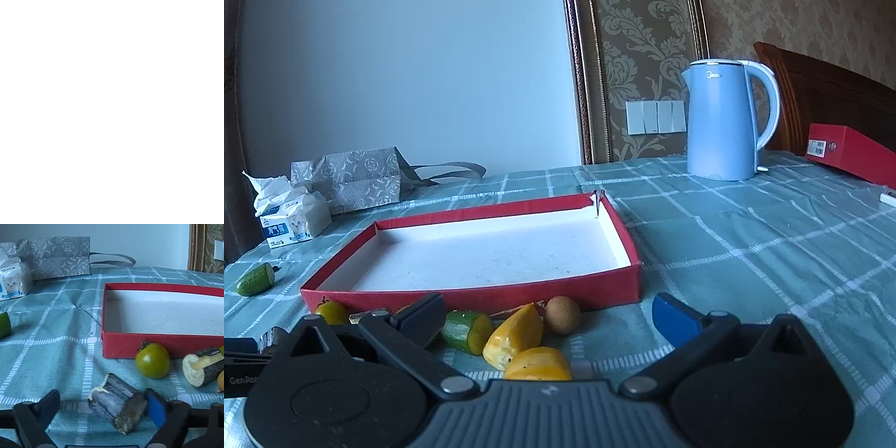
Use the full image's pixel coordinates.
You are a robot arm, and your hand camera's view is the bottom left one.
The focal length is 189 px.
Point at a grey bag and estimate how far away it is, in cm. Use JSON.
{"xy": [56, 255], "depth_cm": 49.1}
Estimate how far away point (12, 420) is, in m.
0.09
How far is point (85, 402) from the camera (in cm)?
16.3
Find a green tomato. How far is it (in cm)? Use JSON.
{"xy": [152, 360], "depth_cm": 17.2}
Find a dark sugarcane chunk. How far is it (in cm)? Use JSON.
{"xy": [116, 407], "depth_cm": 12.4}
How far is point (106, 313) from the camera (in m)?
0.30
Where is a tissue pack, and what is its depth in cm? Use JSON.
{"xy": [3, 286], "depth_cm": 38.5}
